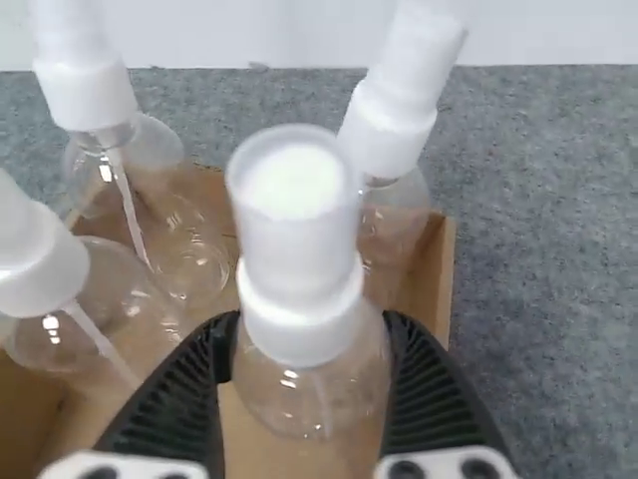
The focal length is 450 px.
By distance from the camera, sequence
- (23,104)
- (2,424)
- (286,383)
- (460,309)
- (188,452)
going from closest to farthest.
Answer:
(188,452) < (286,383) < (2,424) < (460,309) < (23,104)

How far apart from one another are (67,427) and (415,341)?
0.702 ft

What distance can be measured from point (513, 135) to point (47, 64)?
334mm

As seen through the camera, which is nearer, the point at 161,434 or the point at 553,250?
the point at 161,434

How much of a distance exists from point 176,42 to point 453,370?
0.409 m

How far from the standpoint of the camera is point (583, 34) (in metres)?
0.406

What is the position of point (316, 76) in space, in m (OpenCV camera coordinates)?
(-0.011, -0.156, 0.430)

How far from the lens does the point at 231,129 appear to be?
0.399m

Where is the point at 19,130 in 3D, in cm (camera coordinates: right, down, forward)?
(-27.2, -9.7, 39.7)

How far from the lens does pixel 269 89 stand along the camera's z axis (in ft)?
1.391

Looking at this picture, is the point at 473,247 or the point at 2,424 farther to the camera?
the point at 473,247

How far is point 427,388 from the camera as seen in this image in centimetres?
9.3

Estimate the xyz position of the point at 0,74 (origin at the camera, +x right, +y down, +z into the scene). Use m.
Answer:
(-0.307, -0.156, 0.419)

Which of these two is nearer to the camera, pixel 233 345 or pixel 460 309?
pixel 233 345

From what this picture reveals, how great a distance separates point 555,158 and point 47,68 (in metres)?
0.346

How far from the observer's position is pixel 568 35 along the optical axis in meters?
0.408

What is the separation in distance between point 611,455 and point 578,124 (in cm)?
25.6

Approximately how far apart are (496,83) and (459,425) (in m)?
0.385

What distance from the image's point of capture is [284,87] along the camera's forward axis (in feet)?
1.392

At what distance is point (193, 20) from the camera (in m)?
0.394

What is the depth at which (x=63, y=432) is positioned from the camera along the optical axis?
0.767 ft

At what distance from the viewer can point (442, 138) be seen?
0.375 metres

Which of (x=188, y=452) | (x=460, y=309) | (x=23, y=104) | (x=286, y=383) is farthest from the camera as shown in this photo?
(x=23, y=104)
